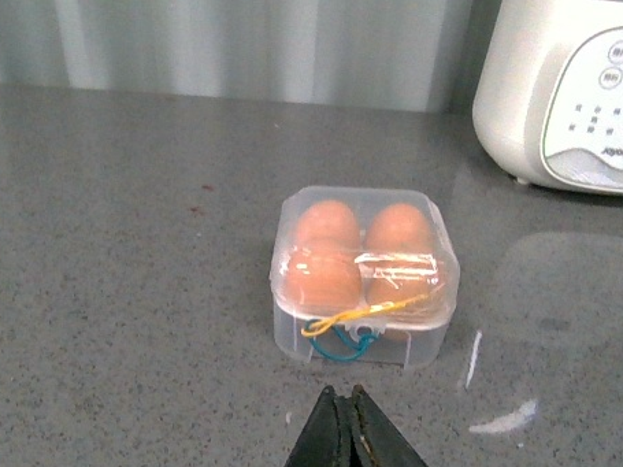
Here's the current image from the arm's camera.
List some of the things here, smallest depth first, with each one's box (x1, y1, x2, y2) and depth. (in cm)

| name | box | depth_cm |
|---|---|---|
| brown egg | [282, 241, 361, 315] | 28.1 |
| clear plastic egg carton | [270, 186, 460, 367] | 28.8 |
| brown egg | [366, 203, 434, 253] | 32.2 |
| brown egg | [293, 200, 360, 251] | 32.5 |

